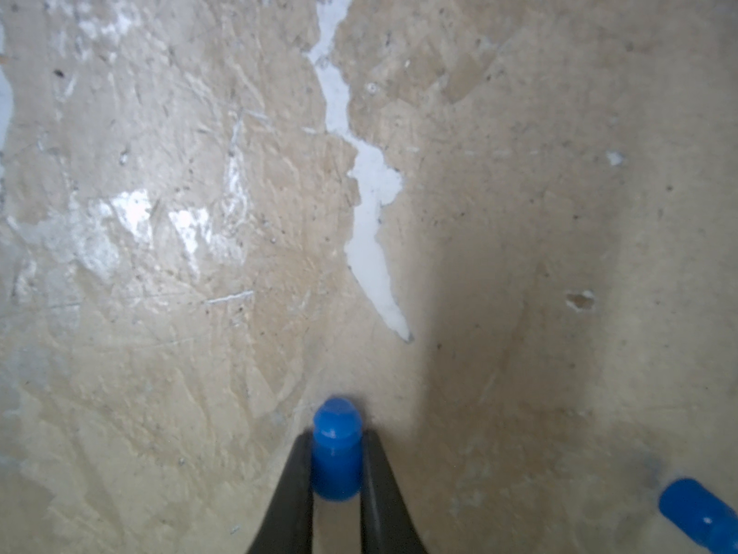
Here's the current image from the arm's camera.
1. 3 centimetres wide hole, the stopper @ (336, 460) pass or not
Yes.
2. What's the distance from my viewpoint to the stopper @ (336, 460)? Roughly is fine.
Roughly 9 centimetres.
